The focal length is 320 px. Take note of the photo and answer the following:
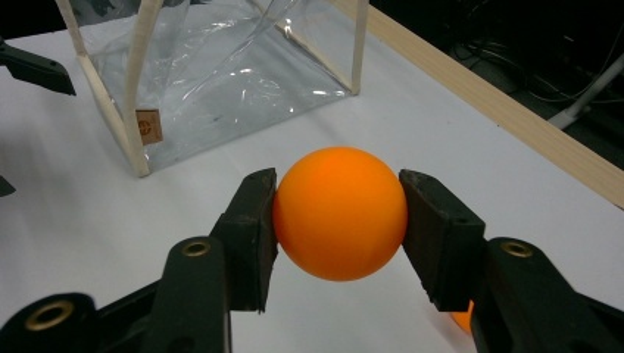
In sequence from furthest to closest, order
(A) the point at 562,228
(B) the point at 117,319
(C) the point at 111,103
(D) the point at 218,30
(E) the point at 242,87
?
(D) the point at 218,30 > (E) the point at 242,87 > (C) the point at 111,103 > (A) the point at 562,228 > (B) the point at 117,319

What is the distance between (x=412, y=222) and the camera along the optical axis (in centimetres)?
8.5

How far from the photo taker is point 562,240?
0.914 ft

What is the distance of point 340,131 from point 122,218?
0.702 ft

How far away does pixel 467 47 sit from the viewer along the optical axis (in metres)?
1.682

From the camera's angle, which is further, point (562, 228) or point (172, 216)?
point (562, 228)

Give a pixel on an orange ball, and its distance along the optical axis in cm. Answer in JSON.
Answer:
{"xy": [340, 214], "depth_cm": 7.7}

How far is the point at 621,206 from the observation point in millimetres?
335

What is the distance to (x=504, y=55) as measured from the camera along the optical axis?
5.420ft

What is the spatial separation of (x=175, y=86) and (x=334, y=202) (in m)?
0.336

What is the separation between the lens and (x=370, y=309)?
22.9 centimetres

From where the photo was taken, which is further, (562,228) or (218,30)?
(218,30)

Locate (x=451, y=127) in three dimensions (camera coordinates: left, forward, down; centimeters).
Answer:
(-15.5, 35.6, -5.4)

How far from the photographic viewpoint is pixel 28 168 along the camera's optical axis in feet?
0.893

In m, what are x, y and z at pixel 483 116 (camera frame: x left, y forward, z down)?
(-0.201, 0.372, -0.069)

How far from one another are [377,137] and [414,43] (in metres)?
0.253

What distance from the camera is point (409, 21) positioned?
1593 mm

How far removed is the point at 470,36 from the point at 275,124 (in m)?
1.763
